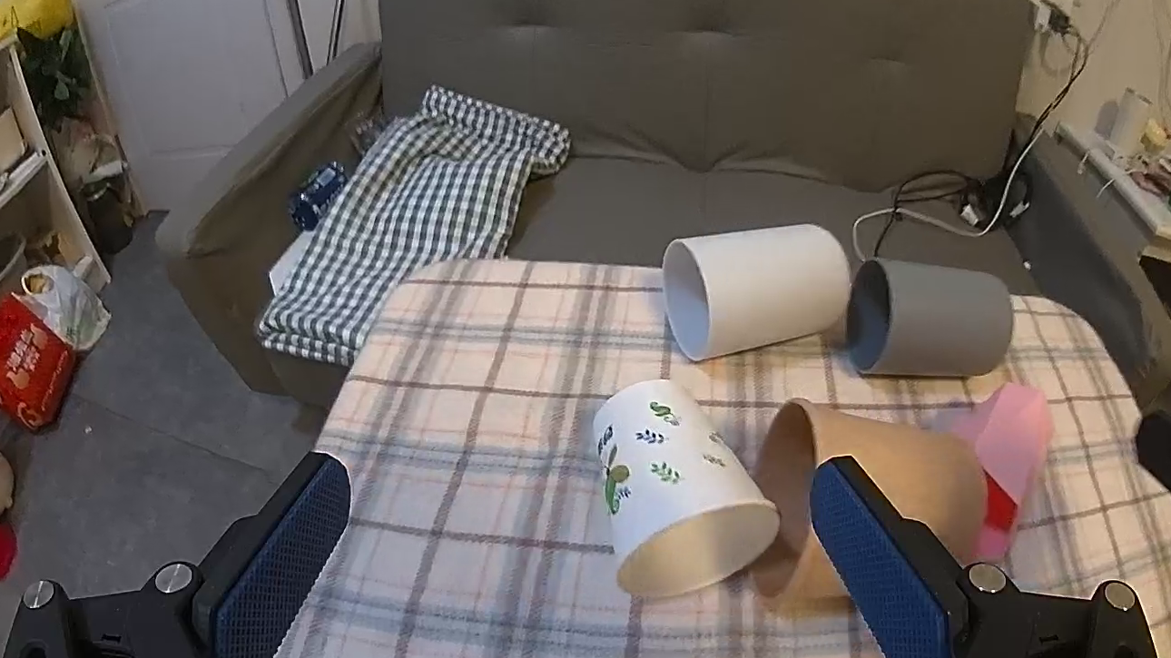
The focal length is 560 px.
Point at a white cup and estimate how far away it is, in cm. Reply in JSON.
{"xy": [689, 516], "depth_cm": 19.0}
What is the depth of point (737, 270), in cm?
29.8
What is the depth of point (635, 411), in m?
0.244
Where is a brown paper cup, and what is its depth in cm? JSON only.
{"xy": [930, 475], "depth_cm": 18.6}
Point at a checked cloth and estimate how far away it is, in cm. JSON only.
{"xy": [442, 180], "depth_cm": 76.9}
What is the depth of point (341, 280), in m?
0.676
